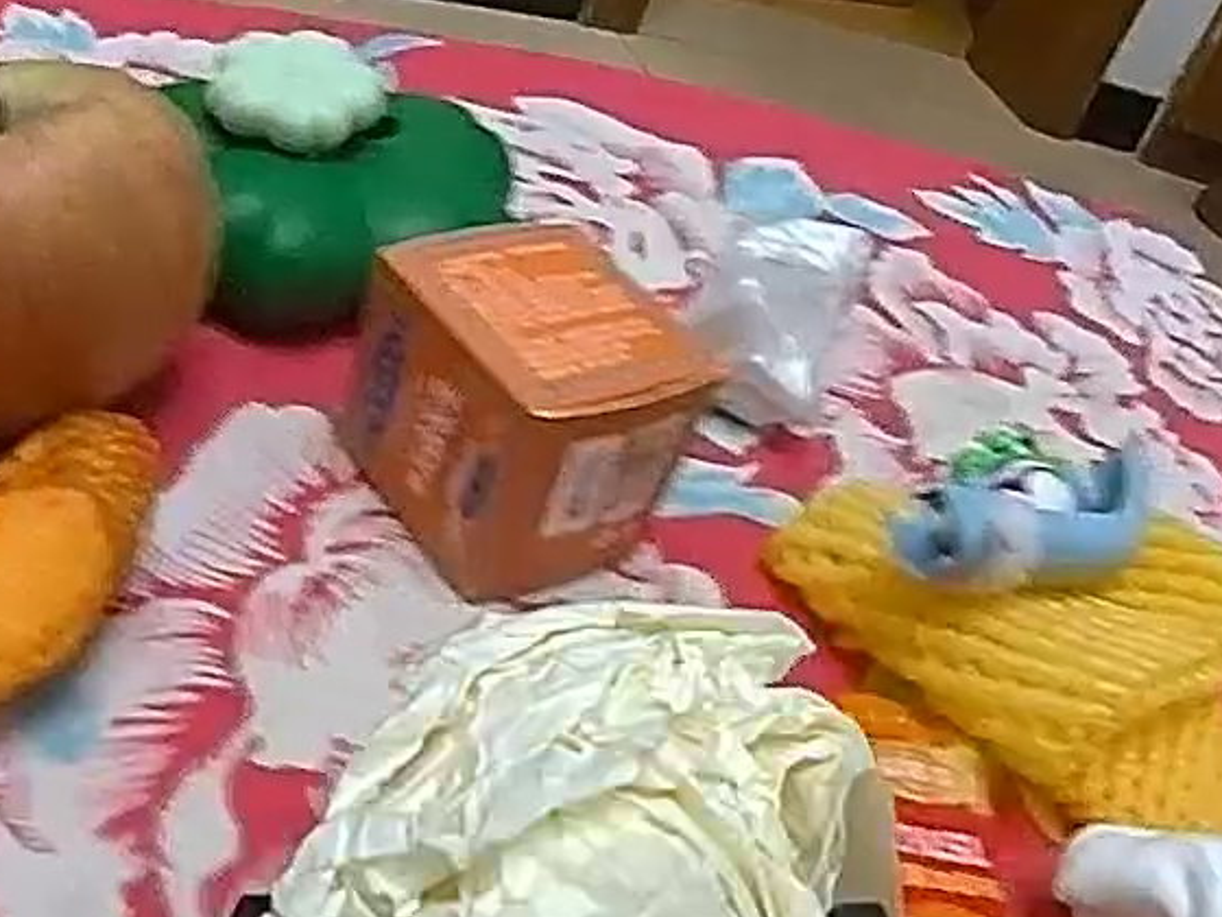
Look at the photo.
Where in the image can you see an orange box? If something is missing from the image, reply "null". x=524, y=413
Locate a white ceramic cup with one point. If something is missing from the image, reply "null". null
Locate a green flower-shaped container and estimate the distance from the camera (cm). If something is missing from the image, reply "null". x=339, y=195, 27.0 cm
